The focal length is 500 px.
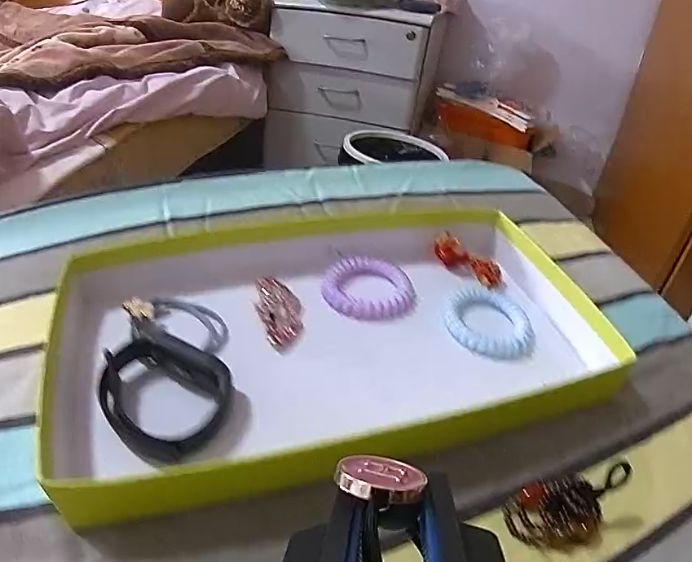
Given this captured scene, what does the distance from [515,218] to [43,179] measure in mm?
686

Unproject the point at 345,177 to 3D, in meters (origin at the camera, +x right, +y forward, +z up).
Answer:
(-0.002, 0.414, 0.086)

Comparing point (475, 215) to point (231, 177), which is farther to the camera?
point (231, 177)

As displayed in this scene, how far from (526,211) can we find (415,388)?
0.789 ft

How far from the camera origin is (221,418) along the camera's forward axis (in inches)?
8.05

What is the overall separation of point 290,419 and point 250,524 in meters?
0.054

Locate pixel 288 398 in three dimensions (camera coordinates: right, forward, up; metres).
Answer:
(-0.027, 0.227, -0.054)

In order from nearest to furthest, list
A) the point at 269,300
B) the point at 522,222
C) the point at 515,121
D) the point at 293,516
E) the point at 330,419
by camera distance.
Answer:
the point at 293,516 → the point at 330,419 → the point at 269,300 → the point at 522,222 → the point at 515,121

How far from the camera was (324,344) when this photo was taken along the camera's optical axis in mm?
259

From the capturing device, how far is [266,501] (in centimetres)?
18.5

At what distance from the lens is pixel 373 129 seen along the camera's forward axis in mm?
1250

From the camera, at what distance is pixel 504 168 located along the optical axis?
484 mm

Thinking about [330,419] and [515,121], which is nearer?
[330,419]

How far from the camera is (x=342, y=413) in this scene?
224 mm

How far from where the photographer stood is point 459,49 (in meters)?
1.428

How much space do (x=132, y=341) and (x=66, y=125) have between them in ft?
2.311

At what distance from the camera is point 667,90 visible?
101.6cm

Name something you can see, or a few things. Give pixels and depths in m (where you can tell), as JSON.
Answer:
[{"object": "pink clip", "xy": [278, 310], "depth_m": 0.272}, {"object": "lime-green tray", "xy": [321, 473], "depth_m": 0.188}, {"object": "black band", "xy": [166, 392]}, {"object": "purple coil tie", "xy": [368, 286]}, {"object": "pink round pendant", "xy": [384, 479], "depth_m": 0.105}, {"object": "blue coil tie", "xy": [490, 324]}]
